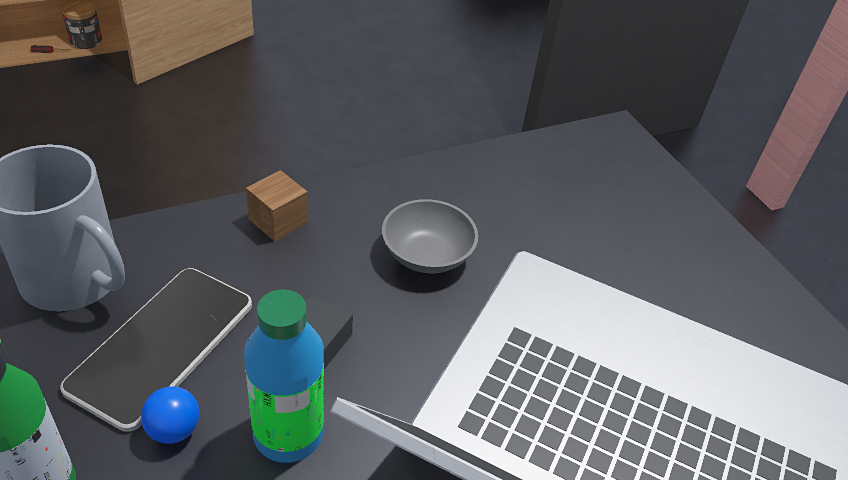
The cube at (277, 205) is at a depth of 27.9 in.
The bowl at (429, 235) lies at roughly 29.5 in from the camera.
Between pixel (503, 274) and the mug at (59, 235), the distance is 14.3 in.
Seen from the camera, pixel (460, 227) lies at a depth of 29.2 in.
